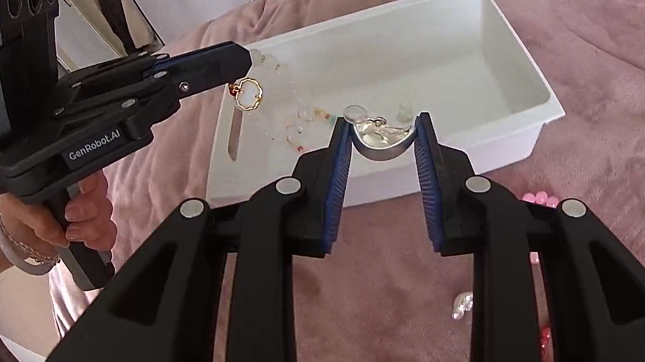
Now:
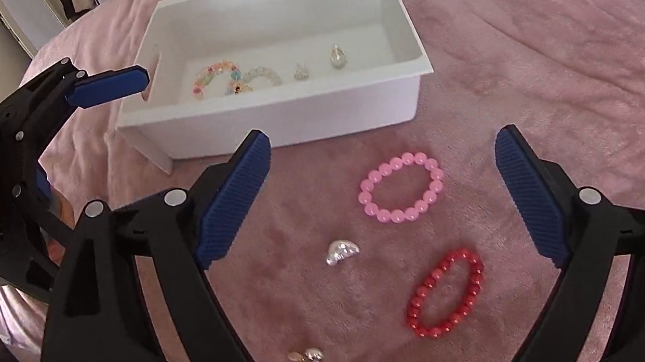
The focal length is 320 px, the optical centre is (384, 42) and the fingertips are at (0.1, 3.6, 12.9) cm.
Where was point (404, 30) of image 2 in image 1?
[521, 67]
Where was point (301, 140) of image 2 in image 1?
[416, 190]
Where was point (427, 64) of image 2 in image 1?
[557, 107]
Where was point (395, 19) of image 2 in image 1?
[505, 52]
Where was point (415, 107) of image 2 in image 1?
[533, 144]
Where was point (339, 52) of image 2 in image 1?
[443, 89]
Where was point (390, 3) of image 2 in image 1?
[499, 35]
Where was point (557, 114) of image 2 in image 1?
out of view
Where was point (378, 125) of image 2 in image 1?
[496, 166]
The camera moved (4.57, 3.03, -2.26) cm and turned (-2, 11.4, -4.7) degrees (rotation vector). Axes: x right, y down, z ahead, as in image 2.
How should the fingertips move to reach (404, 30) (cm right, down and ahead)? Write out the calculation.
Same point in image 1: (521, 67)
Lens distortion: too large to triangulate
Estimated depth ≈ 30.7 cm
Right of the camera = (x - centre x) × depth / focal length = (404 - 384) × 30.7 / 320 = 1.9 cm
Down from the camera = (y - centre y) × depth / focal length = (30 - 42) × 30.7 / 320 = -1.2 cm
From the fingertips = (right, down, depth) - fingertips = (1.9, -1.2, 30.7) - (0.1, 3.6, 12.9) = (1.8, -4.8, 17.8) cm
Would the fingertips close on that exact spot? no
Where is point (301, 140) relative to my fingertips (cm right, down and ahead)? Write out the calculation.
Same point in image 1: (416, 190)
Lens distortion: too large to triangulate
Estimated depth ≈ 29.8 cm
Right of the camera ≈ -8.2 cm
Down from the camera ≈ 9.6 cm
From the fingertips = (right, down, depth) - fingertips = (-8.2, 9.6, 29.8) - (0.1, 3.6, 12.9) = (-8.3, 6.0, 16.9) cm
Would the fingertips close on that exact spot? no
